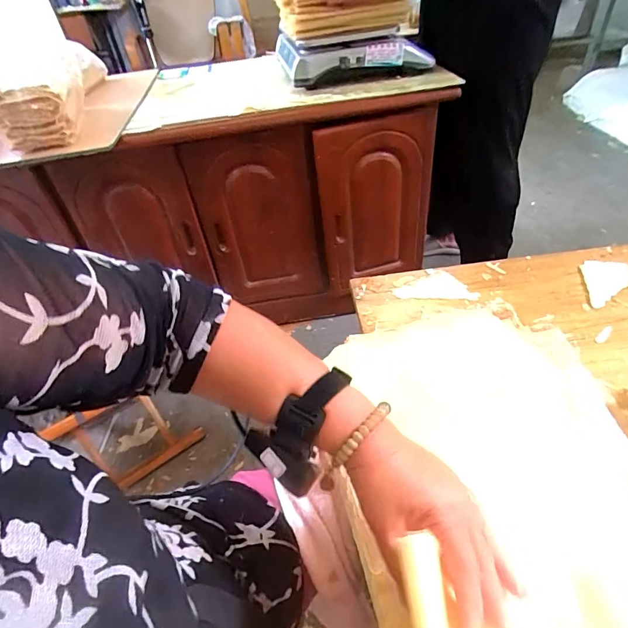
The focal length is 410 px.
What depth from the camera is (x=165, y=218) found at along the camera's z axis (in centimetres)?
107.8

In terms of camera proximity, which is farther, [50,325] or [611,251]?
[611,251]

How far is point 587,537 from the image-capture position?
1.200ft

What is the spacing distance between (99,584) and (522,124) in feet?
4.418

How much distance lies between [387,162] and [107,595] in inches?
41.36

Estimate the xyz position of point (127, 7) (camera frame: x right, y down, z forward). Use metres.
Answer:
(-0.955, -1.573, 2.088)

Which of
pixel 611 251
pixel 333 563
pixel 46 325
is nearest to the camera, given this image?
pixel 46 325

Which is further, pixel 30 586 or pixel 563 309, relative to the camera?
pixel 563 309

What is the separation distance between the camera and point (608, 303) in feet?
2.147

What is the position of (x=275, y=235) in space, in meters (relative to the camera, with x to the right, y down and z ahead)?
(-0.111, -0.224, 1.157)

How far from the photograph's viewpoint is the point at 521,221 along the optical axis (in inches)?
66.54

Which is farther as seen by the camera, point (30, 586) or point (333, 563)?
point (333, 563)

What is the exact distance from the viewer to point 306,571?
43.5cm

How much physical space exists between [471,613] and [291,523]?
20.7 cm

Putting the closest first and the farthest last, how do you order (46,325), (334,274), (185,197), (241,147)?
1. (46,325)
2. (241,147)
3. (185,197)
4. (334,274)

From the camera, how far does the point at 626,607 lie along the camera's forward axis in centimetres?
33.5

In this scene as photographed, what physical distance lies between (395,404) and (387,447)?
16.5 cm

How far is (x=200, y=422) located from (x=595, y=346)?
3.020ft

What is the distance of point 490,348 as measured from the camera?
0.501m

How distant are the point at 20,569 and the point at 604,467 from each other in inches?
19.39

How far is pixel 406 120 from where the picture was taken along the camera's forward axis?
3.281 ft

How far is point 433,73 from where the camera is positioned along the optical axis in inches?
36.66

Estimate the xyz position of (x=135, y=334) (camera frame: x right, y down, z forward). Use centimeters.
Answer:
(-13.3, 1.5, 30.3)
